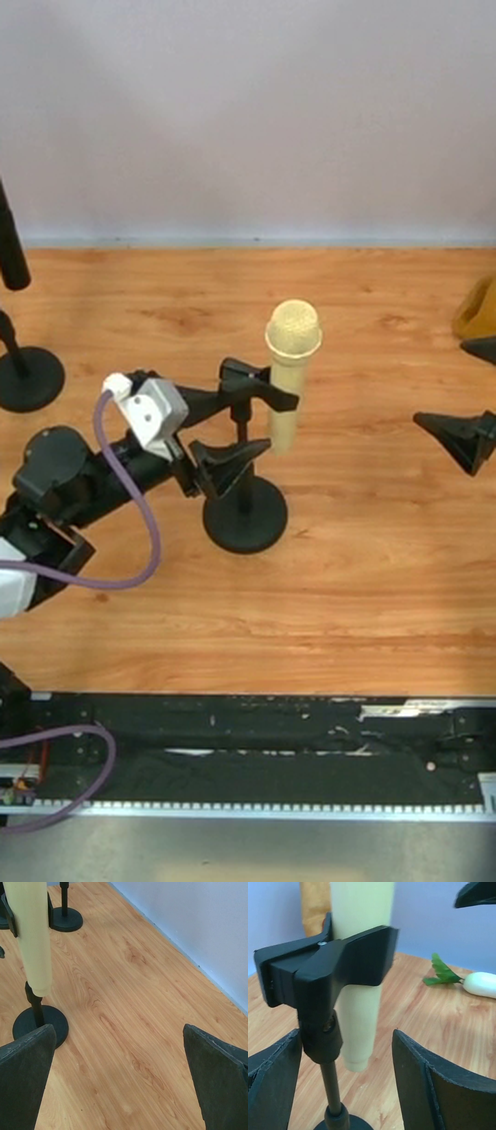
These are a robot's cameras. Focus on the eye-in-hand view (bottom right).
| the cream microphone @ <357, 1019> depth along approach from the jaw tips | 1.2 cm |
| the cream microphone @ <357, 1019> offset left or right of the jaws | 0.8 cm right |
